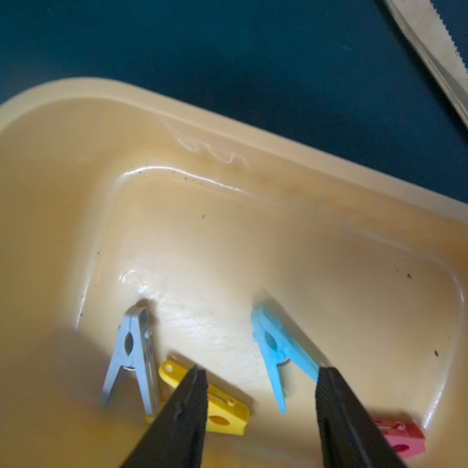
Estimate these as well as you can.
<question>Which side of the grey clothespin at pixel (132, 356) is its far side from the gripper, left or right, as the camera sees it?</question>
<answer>Left.</answer>
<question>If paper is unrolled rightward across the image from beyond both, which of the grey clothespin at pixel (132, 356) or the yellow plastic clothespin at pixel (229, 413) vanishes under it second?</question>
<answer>The yellow plastic clothespin.</answer>
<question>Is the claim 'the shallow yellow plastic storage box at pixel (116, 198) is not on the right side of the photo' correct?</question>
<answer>Yes.</answer>
